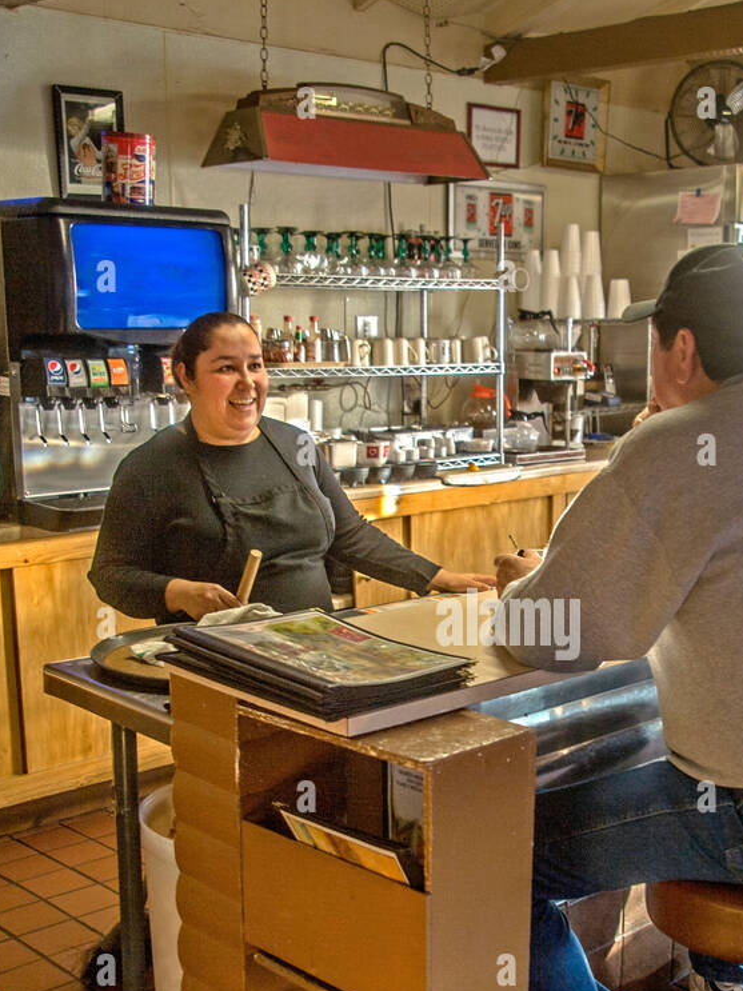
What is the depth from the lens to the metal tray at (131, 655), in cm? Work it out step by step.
Opposite edges: (92, 647), (172, 647)
Real size across the line of sight ≈ 14.7 cm
Apparent size = 172 - 92 = 80 px
Focal length ≈ 1360 px
Depth = focal length * real size / apparent size = 1360 * 14.7 / 80 = 249.9 cm
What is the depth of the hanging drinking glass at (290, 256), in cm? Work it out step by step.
Opposite edges: (284, 227), (290, 278)
Real size across the line of sight ≈ 22.6 cm
Apparent size = sqrt((290 - 284)^2 + (278 - 227)^2) = 51 px
Depth = focal length * real size / apparent size = 1360 * 22.6 / 51 = 602.7 cm
